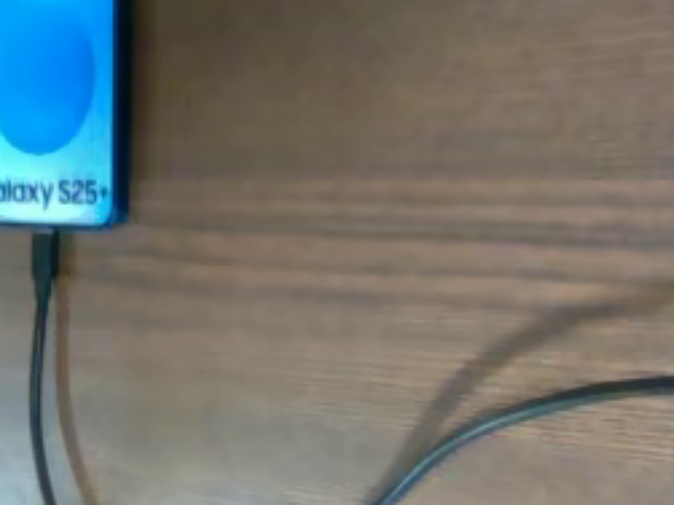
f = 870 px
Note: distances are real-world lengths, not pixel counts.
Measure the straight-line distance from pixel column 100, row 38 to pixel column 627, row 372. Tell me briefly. ~19.8 centimetres
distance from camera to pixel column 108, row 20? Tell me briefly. Roughly 29.6 centimetres from the viewpoint.
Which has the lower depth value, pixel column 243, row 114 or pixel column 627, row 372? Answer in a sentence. It looks like pixel column 627, row 372 is nearer.
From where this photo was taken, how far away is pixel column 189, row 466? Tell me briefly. Approximately 30.3 centimetres.
